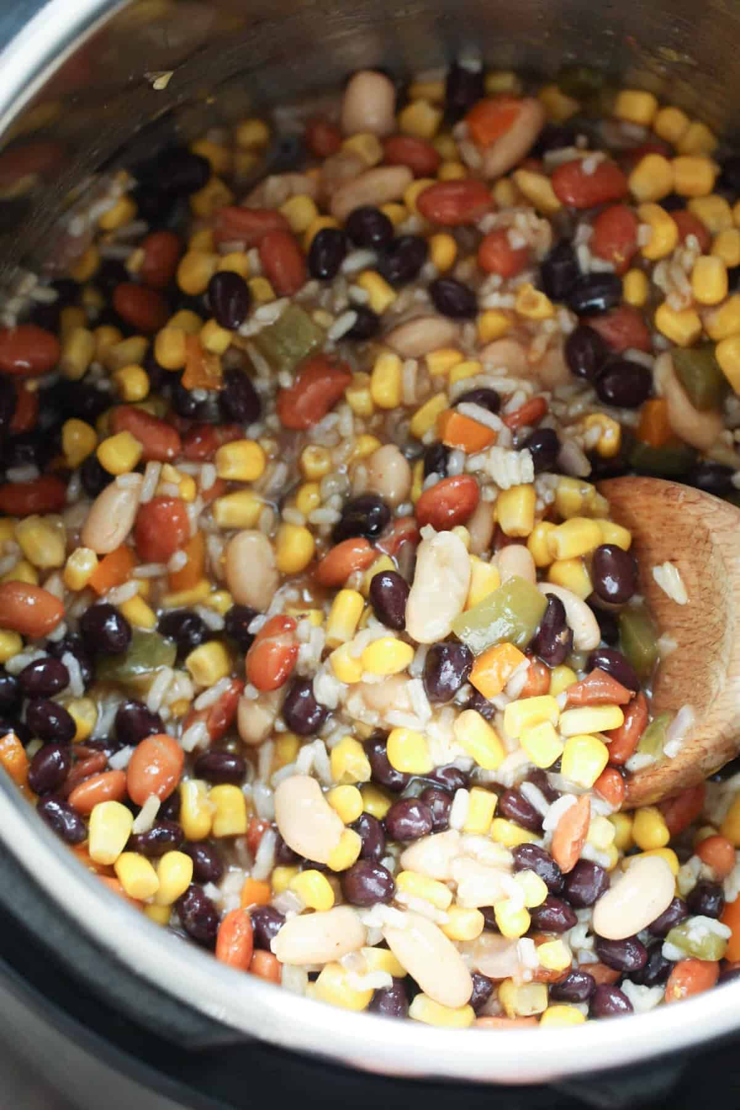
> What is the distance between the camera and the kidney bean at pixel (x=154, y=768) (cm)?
27.8
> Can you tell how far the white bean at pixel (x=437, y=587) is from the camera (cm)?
27.8
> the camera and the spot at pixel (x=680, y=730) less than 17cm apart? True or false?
False
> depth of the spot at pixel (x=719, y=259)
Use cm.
29.7
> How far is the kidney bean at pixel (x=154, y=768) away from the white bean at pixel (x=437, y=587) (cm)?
5.5
